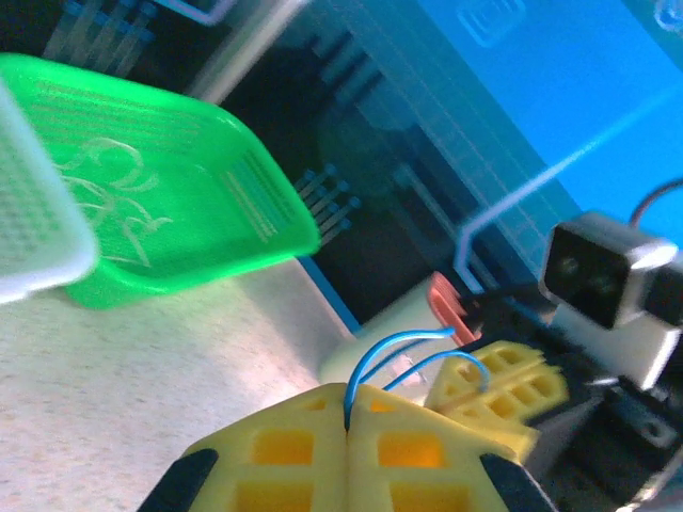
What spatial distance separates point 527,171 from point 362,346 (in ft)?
1.20

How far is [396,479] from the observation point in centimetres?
5.8

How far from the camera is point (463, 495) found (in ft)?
0.19

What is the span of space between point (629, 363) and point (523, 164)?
50.2 centimetres

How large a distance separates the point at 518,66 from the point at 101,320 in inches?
24.88

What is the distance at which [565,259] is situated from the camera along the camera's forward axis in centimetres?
19.2

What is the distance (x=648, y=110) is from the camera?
55.9 centimetres

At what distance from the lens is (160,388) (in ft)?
1.30

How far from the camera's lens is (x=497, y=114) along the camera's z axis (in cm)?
63.0

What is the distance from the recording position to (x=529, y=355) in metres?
0.19

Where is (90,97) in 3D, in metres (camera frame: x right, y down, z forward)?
(-0.272, -0.171, 0.445)

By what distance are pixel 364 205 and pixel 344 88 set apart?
0.666 feet

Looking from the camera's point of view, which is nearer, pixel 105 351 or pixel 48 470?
pixel 48 470

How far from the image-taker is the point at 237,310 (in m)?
0.54

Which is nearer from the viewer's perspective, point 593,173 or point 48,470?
point 48,470

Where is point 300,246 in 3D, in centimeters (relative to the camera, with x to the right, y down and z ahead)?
(-5.5, -1.1, 55.9)

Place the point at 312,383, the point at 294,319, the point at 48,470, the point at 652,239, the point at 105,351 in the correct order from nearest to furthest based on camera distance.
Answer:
the point at 652,239
the point at 48,470
the point at 105,351
the point at 312,383
the point at 294,319

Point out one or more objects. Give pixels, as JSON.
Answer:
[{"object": "blue cable", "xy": [376, 349]}, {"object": "pale cable", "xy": [118, 204]}]
